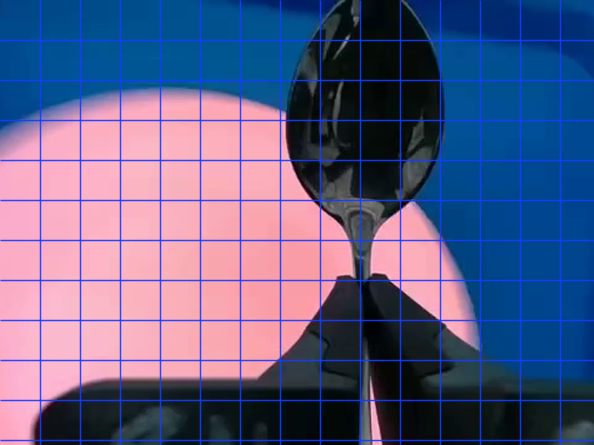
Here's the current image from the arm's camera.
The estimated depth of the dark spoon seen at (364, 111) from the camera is nine centimetres.
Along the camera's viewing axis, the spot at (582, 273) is eighteen centimetres out.
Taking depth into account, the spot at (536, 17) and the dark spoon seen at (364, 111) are thirteen centimetres apart.
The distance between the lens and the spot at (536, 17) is seventeen centimetres.
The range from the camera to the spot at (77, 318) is eighteen centimetres.
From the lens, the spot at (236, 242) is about eighteen centimetres away.
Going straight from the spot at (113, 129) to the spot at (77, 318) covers eight centimetres.
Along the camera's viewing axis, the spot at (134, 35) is eighteen centimetres out.
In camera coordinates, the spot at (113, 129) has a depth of eighteen centimetres.
